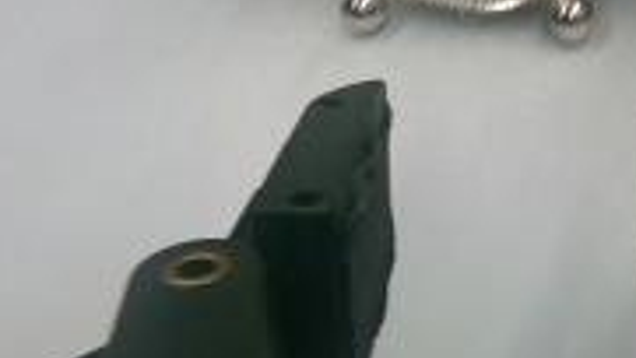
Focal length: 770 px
relative depth the surface at (272, 121) wrt the surface at (472, 233): 3.9 centimeters
further back: the surface at (138, 114) or the surface at (296, 208): the surface at (138, 114)
measured distance the surface at (300, 50) to the surface at (138, 114): 4.6 centimeters
the surface at (472, 131) z distance from camera: 18.2 centimeters
depth at the surface at (86, 64): 23.9 centimeters
the surface at (300, 50) distance from lens: 21.8 centimeters
